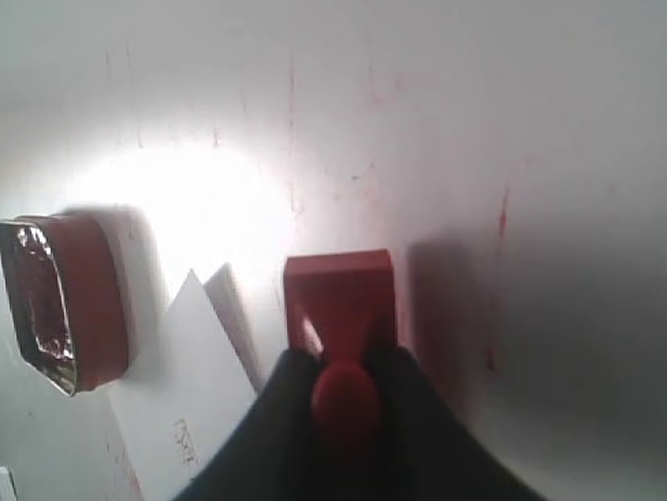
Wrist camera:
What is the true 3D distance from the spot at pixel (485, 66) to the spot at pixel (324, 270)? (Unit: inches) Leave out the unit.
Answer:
1.8
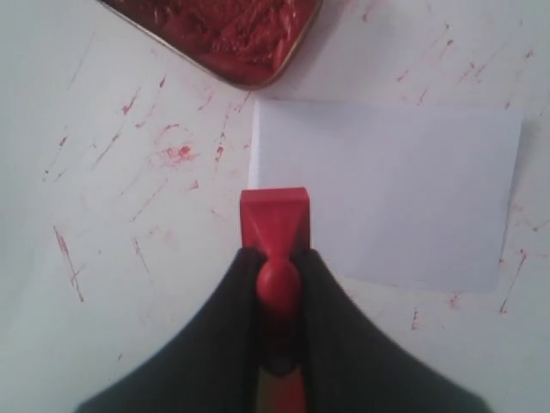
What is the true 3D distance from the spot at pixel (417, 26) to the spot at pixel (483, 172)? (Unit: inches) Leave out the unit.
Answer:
3.6
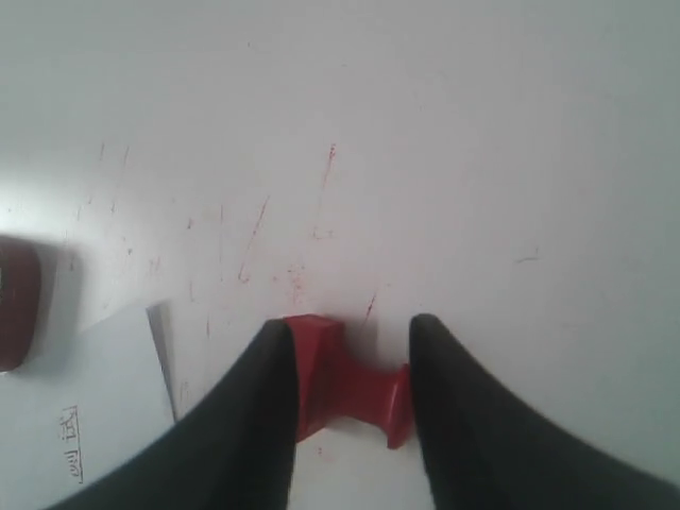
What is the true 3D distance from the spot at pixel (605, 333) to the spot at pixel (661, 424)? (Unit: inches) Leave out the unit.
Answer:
1.1
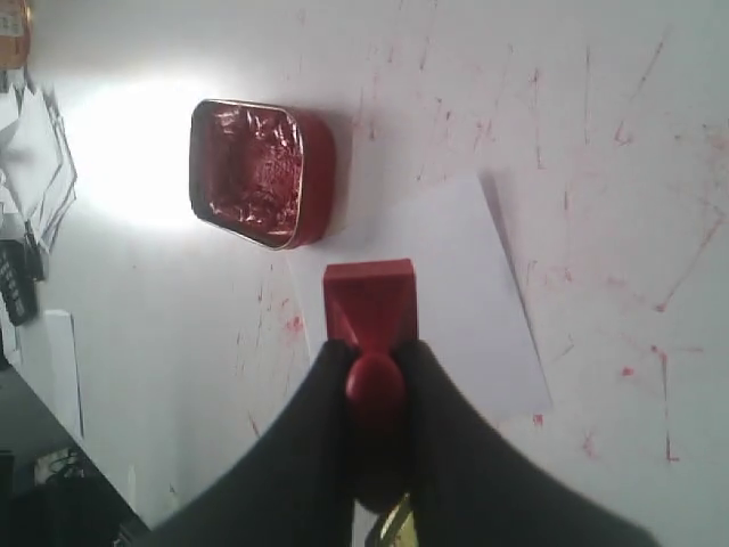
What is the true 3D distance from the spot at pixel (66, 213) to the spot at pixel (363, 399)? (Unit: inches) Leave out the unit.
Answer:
26.5
